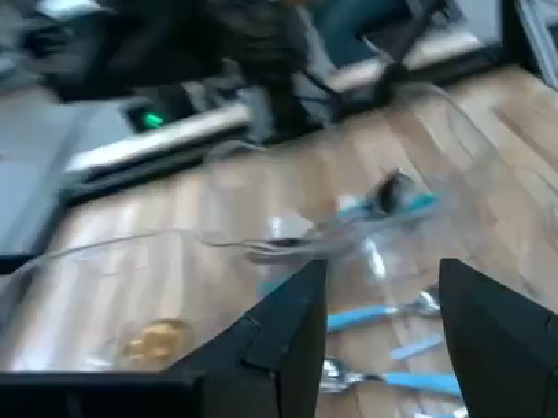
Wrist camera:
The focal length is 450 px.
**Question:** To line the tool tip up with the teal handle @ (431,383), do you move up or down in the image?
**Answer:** Down.

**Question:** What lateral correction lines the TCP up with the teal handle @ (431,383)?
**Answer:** Right 5.3 cm.

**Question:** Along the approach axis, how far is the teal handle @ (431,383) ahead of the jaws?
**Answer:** 17.1 cm.

